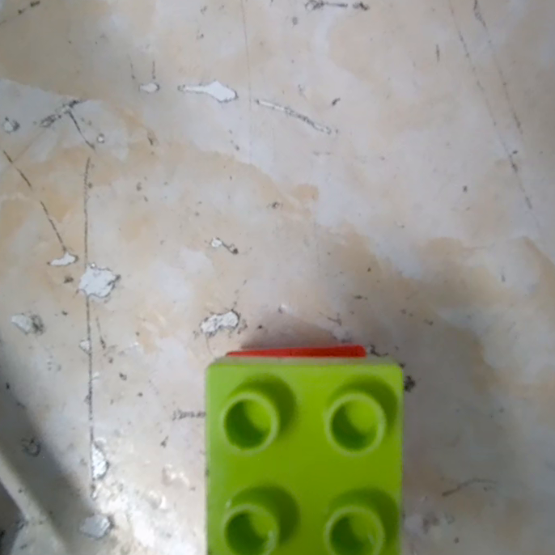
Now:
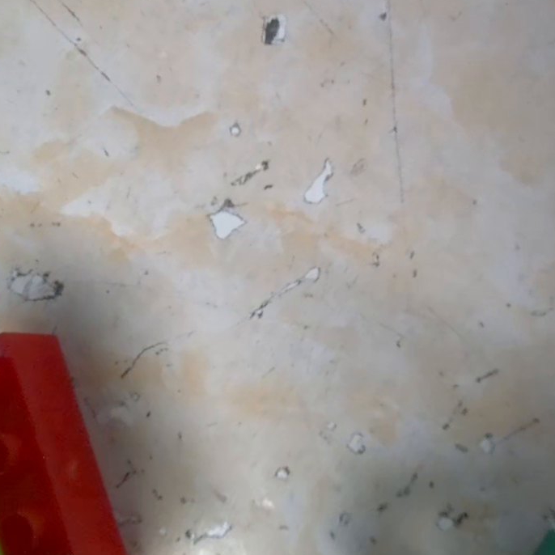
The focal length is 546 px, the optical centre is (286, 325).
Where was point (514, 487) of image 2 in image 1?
out of view
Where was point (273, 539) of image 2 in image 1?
out of view
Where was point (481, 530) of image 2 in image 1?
out of view
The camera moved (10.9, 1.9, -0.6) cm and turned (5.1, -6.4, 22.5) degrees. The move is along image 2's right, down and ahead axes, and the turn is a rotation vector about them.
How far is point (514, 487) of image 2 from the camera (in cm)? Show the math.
In image 1: out of view, so can't triangulate
Depth: about 11.9 cm
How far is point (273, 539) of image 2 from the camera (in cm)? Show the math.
In image 1: out of view, so can't triangulate
Depth: about 12.6 cm
